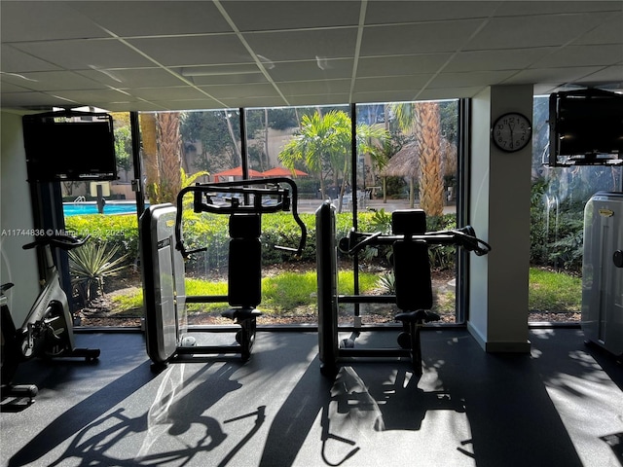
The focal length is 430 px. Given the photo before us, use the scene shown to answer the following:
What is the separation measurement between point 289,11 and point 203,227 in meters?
3.43

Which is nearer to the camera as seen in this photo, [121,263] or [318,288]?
[318,288]

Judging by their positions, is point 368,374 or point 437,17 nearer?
point 437,17

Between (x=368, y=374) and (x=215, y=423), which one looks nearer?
(x=215, y=423)

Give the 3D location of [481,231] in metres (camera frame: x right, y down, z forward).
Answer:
(1.79, -0.03, 4.49)

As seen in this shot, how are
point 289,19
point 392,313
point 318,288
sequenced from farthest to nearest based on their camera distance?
point 392,313, point 318,288, point 289,19

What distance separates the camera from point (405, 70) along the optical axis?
351 cm

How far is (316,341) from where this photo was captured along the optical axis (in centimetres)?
482

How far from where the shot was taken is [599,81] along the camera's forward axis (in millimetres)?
4031

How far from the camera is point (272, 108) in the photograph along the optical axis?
5.01 meters

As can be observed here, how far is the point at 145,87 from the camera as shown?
12.6 feet

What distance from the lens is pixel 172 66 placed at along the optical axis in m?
3.24

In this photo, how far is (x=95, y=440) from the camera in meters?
3.01

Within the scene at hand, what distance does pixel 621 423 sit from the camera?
3.05 meters

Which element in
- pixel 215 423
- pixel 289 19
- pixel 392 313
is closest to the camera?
pixel 289 19

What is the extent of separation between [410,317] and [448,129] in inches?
93.6

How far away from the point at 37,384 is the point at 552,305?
18.3 ft

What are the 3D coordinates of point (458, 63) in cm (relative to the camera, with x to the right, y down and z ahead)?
(115, -132, 332)

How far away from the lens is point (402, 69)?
3.47 meters

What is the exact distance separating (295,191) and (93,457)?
252 centimetres

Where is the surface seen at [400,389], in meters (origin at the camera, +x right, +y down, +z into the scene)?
(0.77, 1.35, 3.67)

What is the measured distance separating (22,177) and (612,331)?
6.51 meters

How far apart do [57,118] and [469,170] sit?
4.62m
